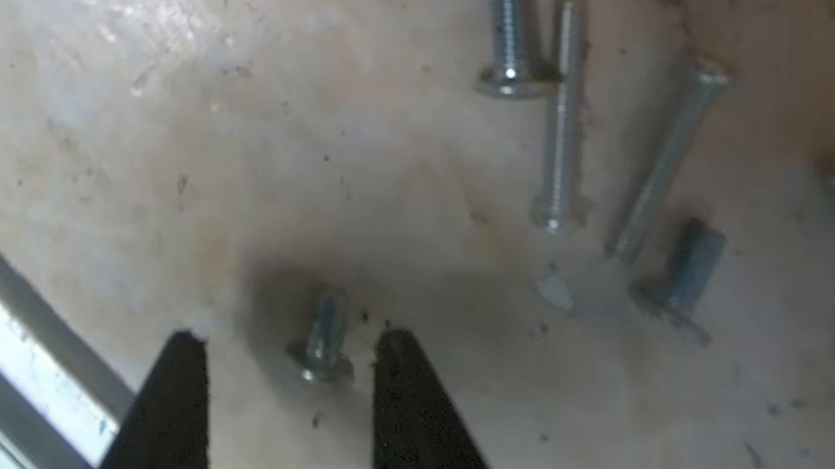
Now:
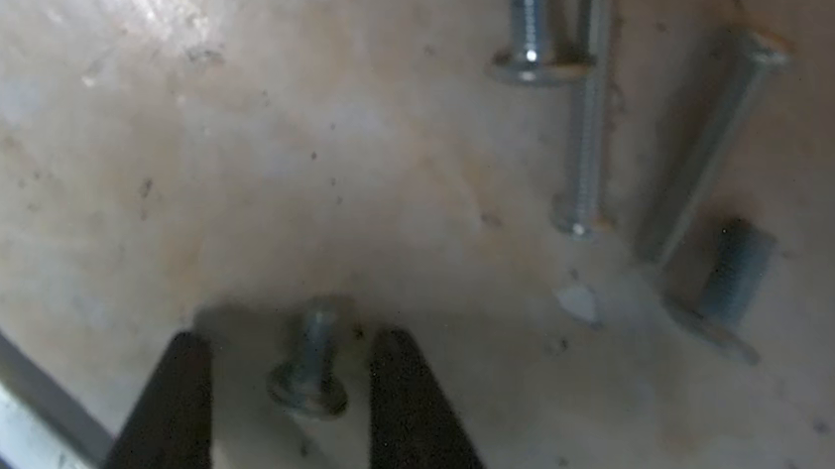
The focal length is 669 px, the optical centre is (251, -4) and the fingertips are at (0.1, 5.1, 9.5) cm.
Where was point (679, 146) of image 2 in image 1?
[642, 156]
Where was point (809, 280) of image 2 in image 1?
[757, 275]
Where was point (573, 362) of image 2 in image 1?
[552, 345]
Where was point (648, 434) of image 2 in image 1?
[620, 414]
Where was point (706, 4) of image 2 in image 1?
[661, 32]
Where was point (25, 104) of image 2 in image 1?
[81, 110]
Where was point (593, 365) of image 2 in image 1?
[570, 348]
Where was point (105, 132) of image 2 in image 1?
[149, 135]
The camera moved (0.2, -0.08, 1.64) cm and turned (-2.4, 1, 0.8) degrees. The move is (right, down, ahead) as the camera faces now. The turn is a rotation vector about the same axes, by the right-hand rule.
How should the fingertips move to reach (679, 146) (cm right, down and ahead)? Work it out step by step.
Match in image 1: (642, 156)
Lens distortion: small
Corrected for the turn = (642, 156) rotated by (2.4, -1, -0.8) degrees = (625, 120)
Shift in x = 625 - 679 = -54 px
Pixels from centre = 625 - 251 = 374 px
Depth = (focal length × move right - pixels from centre × move ahead) / shift = (669 × 0.2 - 374 × 1.64) / (-54) = (133.8 - 613.36) / (-54) = -479.56 / (-54) = 8.9 cm
Right of the camera = (x - centre x) × depth / focal length = (679 - 251) × 8.9 / 669 = 5.7 cm
Down from the camera = (y - centre y) × depth / focal length = (146 - (-4)) × 8.9 / 669 = 2.0 cm
Offset = (right, down, depth) - fingertips = (5.7, 2.0, 8.9) - (0.1, 5.1, 9.5) = (5.6, -3.1, -0.6) cm
Would closing now pinch that exact spot? no
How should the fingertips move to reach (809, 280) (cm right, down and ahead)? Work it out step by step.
Match in image 1: (757, 275)
Lens distortion: small
Corrected for the turn = (757, 275) rotated by (2.4, -1, -0.8) degrees = (735, 233)
Shift in x = 735 - 809 = -74 px
Pixels from centre = 735 - 251 = 484 px
Depth = (focal length × move right - pixels from centre × move ahead) / shift = (669 × 0.2 - 484 × 1.64) / (-74) = (133.8 - 793.76) / (-74) = -659.96 / (-74) = 8.9 cm
Right of the camera ≈ 7.5 cm
Down from the camera ≈ 3.5 cm
Offset = (right, down, depth) - fingertips = (7.5, 3.5, 8.9) - (0.1, 5.1, 9.5) = (7.4, -1.6, -0.6) cm
Would closing now pinch that exact spot? no
